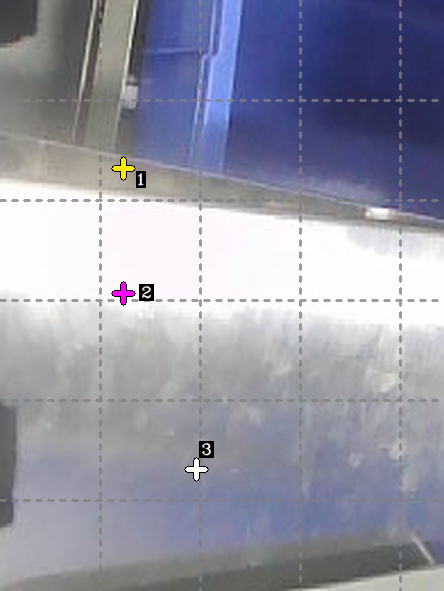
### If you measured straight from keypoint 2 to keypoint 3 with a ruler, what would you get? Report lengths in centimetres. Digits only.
6.6

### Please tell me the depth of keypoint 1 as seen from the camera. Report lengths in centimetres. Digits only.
33.7

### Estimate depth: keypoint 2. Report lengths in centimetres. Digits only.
32.7

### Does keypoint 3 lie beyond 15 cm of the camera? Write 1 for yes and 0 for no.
1

